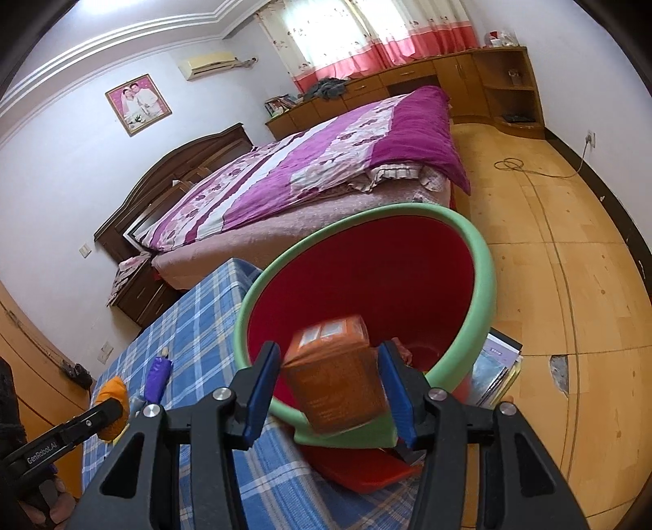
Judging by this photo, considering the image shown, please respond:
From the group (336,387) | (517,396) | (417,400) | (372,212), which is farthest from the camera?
(517,396)

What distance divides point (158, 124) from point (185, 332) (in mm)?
2594

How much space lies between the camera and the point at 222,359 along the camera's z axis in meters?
0.271

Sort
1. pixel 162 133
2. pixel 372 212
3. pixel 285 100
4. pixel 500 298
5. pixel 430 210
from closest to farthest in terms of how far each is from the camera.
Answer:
pixel 430 210, pixel 372 212, pixel 500 298, pixel 162 133, pixel 285 100

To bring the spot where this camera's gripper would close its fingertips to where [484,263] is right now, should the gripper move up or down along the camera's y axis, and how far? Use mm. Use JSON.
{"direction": "up", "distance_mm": 50}

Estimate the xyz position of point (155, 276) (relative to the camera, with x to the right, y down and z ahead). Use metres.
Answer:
(-1.276, -0.054, 1.546)

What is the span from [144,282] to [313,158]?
147.7cm

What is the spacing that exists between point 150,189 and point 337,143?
1823 mm

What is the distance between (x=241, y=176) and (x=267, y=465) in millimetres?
1960

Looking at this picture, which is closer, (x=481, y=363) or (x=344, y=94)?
(x=481, y=363)

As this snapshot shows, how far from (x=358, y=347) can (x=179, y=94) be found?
10.418 feet

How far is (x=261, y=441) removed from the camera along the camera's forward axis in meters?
0.174

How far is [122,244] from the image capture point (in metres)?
1.547

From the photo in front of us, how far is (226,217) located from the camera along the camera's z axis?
99.4 cm

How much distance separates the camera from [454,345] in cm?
12.7

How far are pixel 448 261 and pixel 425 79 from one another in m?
2.800

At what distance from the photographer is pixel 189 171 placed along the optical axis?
2035 mm

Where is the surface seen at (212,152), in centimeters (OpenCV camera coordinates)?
(-123.3, -141.7, 223.5)

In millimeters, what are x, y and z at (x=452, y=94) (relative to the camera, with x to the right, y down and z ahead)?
(1269, -1901, 1745)

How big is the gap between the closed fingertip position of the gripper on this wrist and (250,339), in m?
0.136

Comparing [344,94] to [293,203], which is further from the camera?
[344,94]

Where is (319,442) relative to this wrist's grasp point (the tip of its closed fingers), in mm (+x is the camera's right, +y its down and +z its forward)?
(-7, 76, 22)

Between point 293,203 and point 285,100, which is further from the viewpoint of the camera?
point 285,100

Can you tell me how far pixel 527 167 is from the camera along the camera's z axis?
106.7 cm

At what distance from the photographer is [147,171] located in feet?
5.478

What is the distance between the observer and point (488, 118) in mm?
1654

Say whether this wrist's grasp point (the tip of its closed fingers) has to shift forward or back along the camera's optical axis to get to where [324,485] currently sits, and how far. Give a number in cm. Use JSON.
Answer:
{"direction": "forward", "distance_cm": 4.4}
